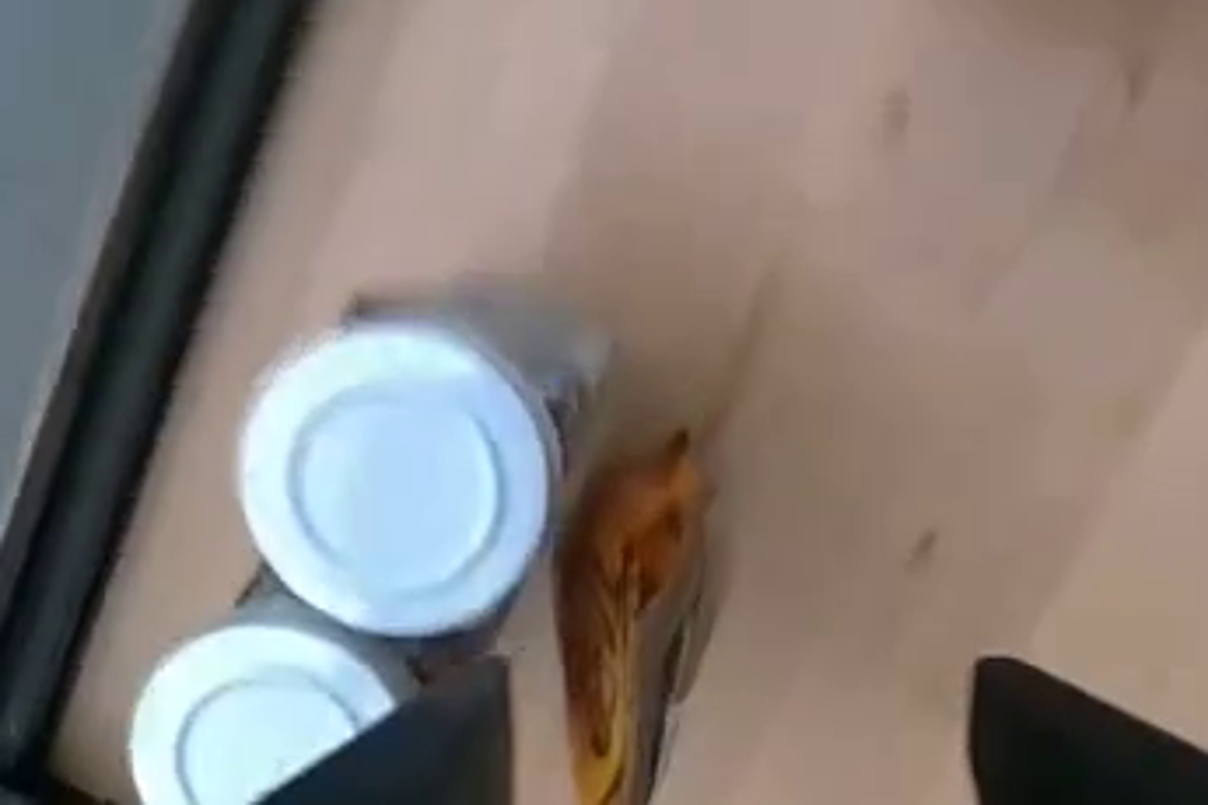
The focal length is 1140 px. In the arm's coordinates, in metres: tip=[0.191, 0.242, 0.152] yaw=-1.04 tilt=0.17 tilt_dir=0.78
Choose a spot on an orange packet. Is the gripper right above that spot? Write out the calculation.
Orange packet: pixel (632, 631)
Spot straight below the gripper: (722, 481)
Offset right in the picture ≈ -0.016 m
Offset up in the picture ≈ -0.011 m
Picture right, in the arm's axes = (cos(yaw), sin(yaw)) = (cos(-1.04), sin(-1.04)) = (0.506, -0.862)
Picture up, in the arm's axes = (-sin(yaw), cos(yaw)) = (0.862, 0.506)
Move = offset right × picture right + offset up × picture up = -0.016 × (0.506, -0.862) + (-0.011) × (0.862, 0.506) = (-0.018, 0.008) m
Goal = tip + move = (0.191, 0.242) + (-0.018, 0.008) = (0.173, 0.250) m
Length of the move = √((-0.018)² + 0.008²) = 0.01970 m
Lined up (within 0.02 m)? 0.01970 < 0.02, so yes
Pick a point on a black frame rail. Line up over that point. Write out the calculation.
Black frame rail: pixel (131, 334)
Spot straight below the gripper: (722, 481)
Offset right in the picture ≈ -0.126 m
Offset up in the picture ≈ 0.034 m
Picture right, in the arm's axes = (cos(yaw), sin(yaw)) = (cos(-1.04), sin(-1.04)) = (0.506, -0.862)
Picture up, in the arm's axes = (-sin(yaw), cos(yaw)) = (0.862, 0.506)
Move = offset right × picture right + offset up × picture up = -0.126 × (0.506, -0.862) + 0.034 × (0.862, 0.506) = (-0.034, 0.126) m
Goal = tip + move = (0.191, 0.242) + (-0.034, 0.126) = (0.157, 0.368) m
Length of the move = √((-0.034)² + 0.126²) = 0.131 m
Lined up to begin with (within 0.02 m)? 0.131 ≥ 0.02, so no
